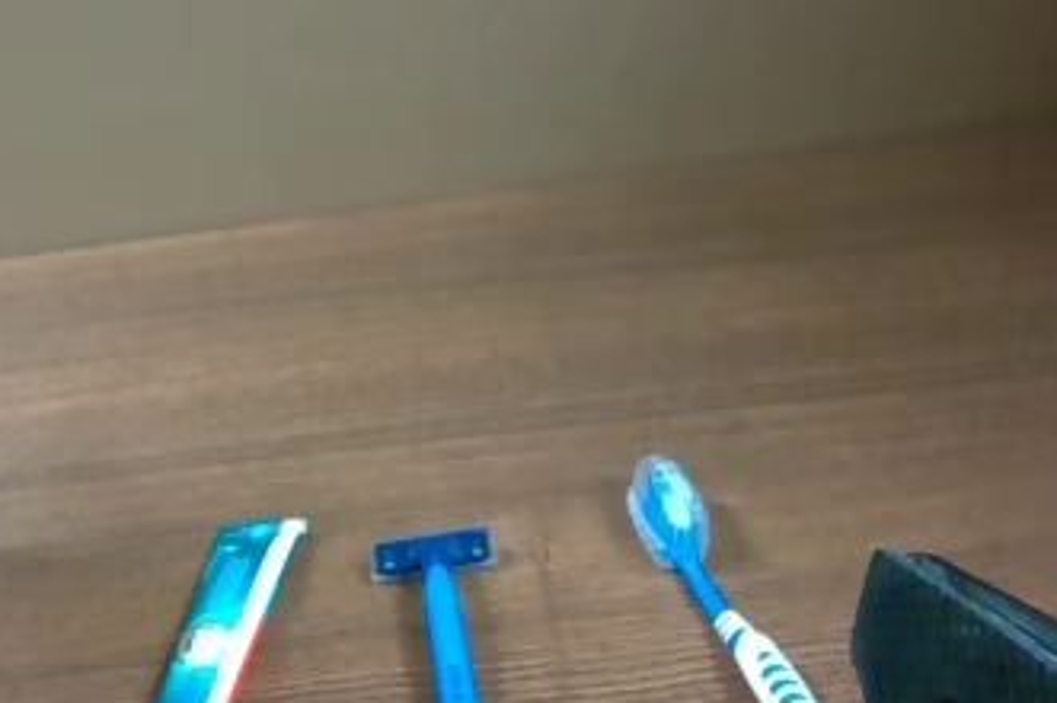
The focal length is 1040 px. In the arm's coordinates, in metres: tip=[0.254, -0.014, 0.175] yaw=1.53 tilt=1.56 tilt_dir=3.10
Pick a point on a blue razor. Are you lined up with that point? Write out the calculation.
Blue razor: pixel (429, 554)
Where the gripper would land, going straight down: below the picture
Gap right in the picture ≈ -0.006 m
Gap up in the picture ≈ 0.200 m
Picture right, in the arm's axes = (cos(yaw), sin(yaw)) = (cos(1.53), sin(1.53)) = (0.041, 0.999)
Picture up, in the arm's axes = (-sin(yaw), cos(yaw)) = (-0.999, 0.041)
Move = gap right * picture right + gap up * picture up = -0.006 * (0.041, 0.999) + 0.200 * (-0.999, 0.041) = (-0.200, 0.002) m
Goal = tip + move = (0.254, -0.014) + (-0.200, 0.002) = (0.054, -0.012) m
Length of the move = sqrt((-0.200)^2 + 0.002^2) = 0.200 m
Lined up (within 0.02 m)? 0.200 >= 0.02, so no
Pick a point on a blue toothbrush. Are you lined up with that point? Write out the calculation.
Blue toothbrush: pixel (669, 509)
Where the gripper would land, going straight down: below the picture
Gap right in the picture ≈ 0.075 m
Gap up in the picture ≈ 0.198 m
Picture right, in the arm's axes = (cos(yaw), sin(yaw)) = (cos(1.53), sin(1.53)) = (0.041, 0.999)
Picture up, in the arm's axes = (-sin(yaw), cos(yaw)) = (-0.999, 0.041)
Move = gap right * picture right + gap up * picture up = 0.075 * (0.041, 0.999) + 0.198 * (-0.999, 0.041) = (-0.195, 0.083) m
Goal = tip + move = (0.254, -0.014) + (-0.195, 0.083) = (0.059, 0.069) m
Length of the move = sqrt((-0.195)^2 + 0.083^2) = 0.212 m
Lined up (within 0.02 m)? 0.212 >= 0.02, so no
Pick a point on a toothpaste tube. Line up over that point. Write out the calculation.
Toothpaste tube: pixel (250, 551)
Where the gripper would land, going straight down: below the picture
Gap right in the picture ≈ -0.067 m
Gap up in the picture ≈ 0.203 m
Picture right, in the arm's axes = (cos(yaw), sin(yaw)) = (cos(1.53), sin(1.53)) = (0.041, 0.999)
Picture up, in the arm's axes = (-sin(yaw), cos(yaw)) = (-0.999, 0.041)
Move = gap right * picture right + gap up * picture up = -0.067 * (0.041, 0.999) + 0.203 * (-0.999, 0.041) = (-0.206, -0.059) m
Goal = tip + move = (0.254, -0.014) + (-0.206, -0.059) = (0.048, -0.073) m
Length of the move = sqrt((-0.206)^2 + (-0.059)^2) = 0.214 m
Lined up before moving (within 0.02 m)? 0.214 >= 0.02, so no
